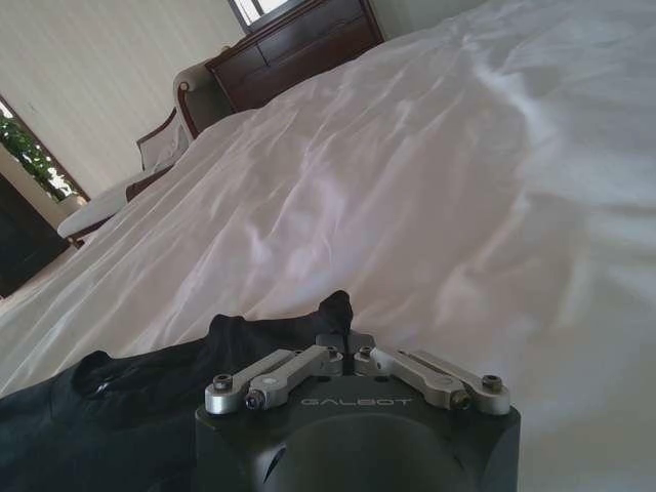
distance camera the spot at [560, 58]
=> 44.3cm
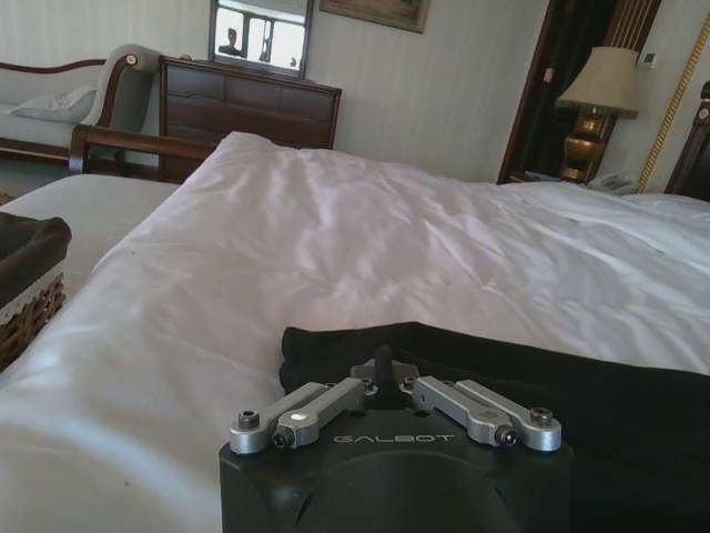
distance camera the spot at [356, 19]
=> 322.3cm
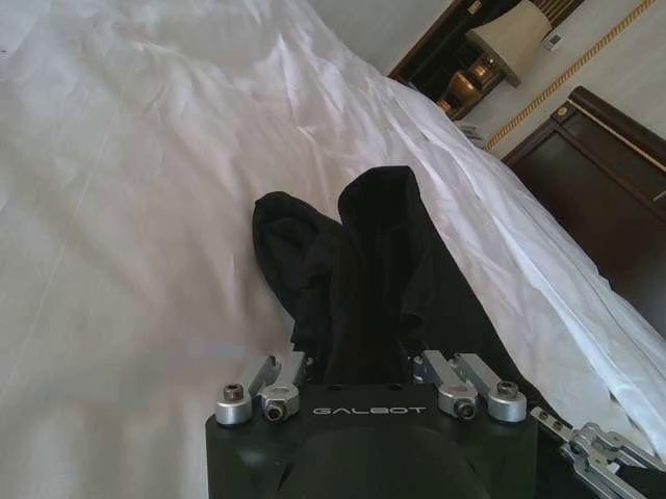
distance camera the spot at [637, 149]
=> 177.4cm
